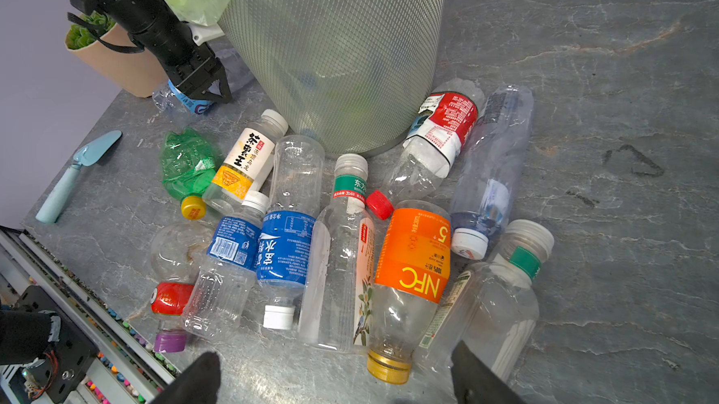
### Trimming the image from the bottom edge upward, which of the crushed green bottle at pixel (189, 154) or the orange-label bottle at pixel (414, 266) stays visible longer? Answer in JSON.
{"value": "the crushed green bottle"}

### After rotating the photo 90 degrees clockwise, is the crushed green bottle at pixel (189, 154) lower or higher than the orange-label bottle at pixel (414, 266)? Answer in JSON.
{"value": "higher"}

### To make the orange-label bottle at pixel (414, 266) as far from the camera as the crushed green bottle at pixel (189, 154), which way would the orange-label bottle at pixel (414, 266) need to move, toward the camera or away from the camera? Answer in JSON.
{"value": "away from the camera"}

